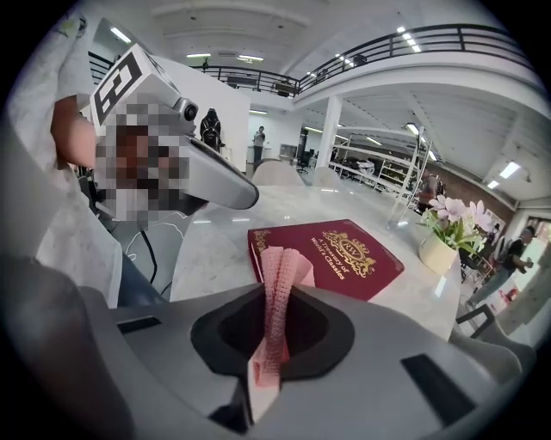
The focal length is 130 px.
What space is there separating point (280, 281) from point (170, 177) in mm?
109

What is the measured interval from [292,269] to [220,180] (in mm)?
88

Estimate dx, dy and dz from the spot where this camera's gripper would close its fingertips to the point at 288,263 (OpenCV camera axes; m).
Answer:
(0.015, -0.020, -0.013)

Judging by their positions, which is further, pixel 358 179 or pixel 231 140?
pixel 358 179

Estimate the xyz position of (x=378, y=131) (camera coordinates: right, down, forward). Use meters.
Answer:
(1.787, -1.556, 1.715)

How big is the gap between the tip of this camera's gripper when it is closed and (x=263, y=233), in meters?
0.093

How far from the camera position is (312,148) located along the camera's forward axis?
492.0 cm

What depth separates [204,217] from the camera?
282mm

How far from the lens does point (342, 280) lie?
136 mm

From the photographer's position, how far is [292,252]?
0.316 ft

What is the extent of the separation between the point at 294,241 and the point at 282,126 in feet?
17.905

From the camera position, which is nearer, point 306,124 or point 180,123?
point 180,123

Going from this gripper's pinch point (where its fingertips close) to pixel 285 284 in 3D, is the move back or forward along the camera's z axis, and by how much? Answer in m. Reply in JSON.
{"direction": "back", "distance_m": 0.020}

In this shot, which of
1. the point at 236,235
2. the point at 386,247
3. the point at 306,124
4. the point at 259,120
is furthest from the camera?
the point at 306,124

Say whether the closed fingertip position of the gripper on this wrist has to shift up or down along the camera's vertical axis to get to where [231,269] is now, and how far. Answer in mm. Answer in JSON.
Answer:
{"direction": "down", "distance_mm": 23}

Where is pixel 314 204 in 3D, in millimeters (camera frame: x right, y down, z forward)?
(123, -47, 429)

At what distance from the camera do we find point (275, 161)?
776 millimetres

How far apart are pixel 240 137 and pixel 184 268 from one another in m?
3.524

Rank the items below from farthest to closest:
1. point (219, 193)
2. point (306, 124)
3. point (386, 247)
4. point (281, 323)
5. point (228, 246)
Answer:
point (306, 124), point (386, 247), point (228, 246), point (219, 193), point (281, 323)

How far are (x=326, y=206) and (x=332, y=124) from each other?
3257mm

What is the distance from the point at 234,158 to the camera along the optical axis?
3.062m

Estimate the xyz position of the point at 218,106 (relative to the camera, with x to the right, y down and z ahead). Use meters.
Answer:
(-1.379, -2.575, 2.275)

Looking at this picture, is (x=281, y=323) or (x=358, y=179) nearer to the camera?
(x=281, y=323)

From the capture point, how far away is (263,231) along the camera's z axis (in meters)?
0.195

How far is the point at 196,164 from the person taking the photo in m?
0.080

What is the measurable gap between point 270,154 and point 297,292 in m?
5.368

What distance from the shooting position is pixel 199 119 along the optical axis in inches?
88.87
